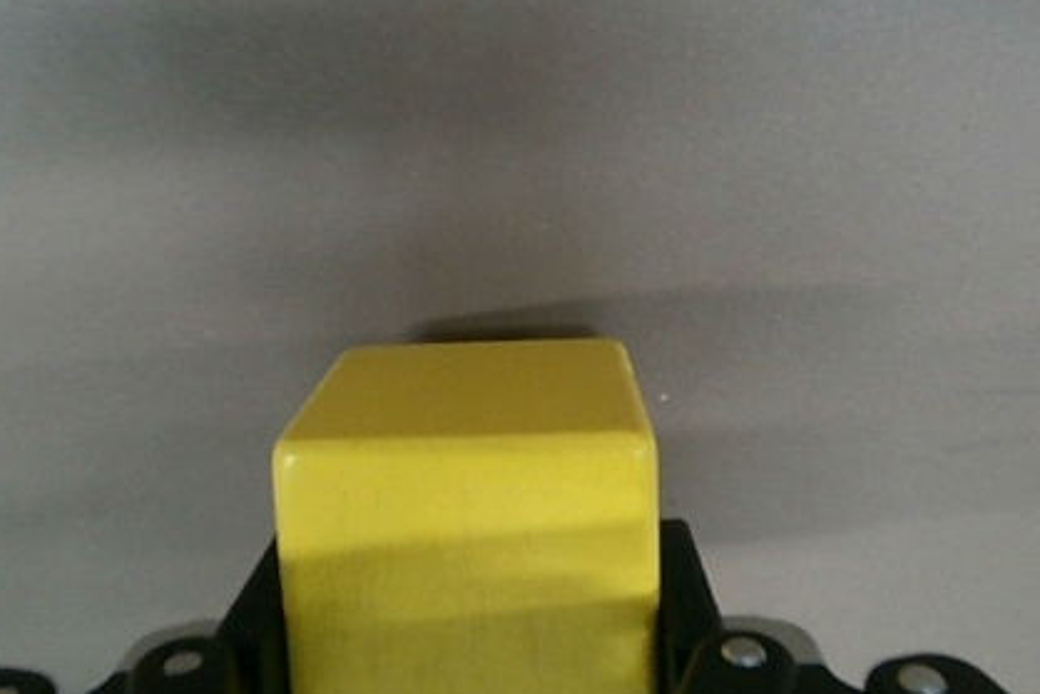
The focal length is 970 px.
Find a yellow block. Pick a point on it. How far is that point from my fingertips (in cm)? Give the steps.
Where the fingertips would meet: at (485, 565), depth ≈ 16.4 cm
Yellow block: at (468, 486), depth ≈ 12.1 cm
Forward = object depth - fingertip depth = 12.1 - 16.4 = -4.3 cm
Right of the fingertips ≈ 0.1 cm
Down from the fingertips ≈ -2.6 cm
Total distance = sqrt(forward^2 + right^2 + down^2) = sqrt((-4.3)^2 + 0.1^2 + (-2.6)^2) = 5.0 cm
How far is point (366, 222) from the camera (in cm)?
17.2
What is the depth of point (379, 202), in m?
0.17
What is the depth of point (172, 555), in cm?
19.1
